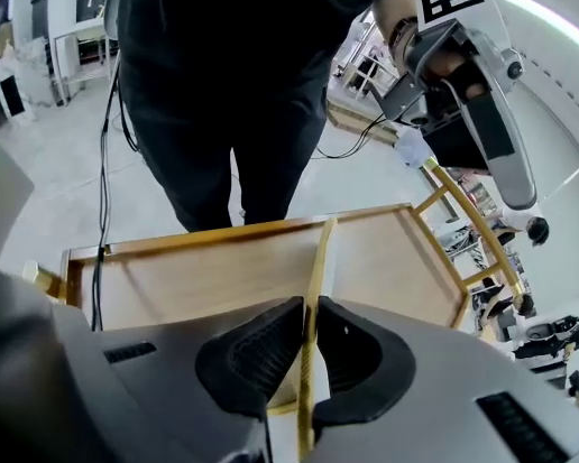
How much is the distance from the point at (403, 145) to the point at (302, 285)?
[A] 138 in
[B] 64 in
[A]
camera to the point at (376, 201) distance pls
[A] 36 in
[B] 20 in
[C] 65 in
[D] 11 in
[C]
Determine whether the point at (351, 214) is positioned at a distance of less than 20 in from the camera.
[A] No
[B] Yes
[B]
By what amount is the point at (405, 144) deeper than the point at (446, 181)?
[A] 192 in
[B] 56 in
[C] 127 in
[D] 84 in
[D]
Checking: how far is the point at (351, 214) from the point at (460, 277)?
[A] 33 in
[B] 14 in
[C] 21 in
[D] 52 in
[B]
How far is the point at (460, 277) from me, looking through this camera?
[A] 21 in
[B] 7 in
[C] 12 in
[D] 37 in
[C]
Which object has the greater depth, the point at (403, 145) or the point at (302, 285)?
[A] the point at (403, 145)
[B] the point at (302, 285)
[A]
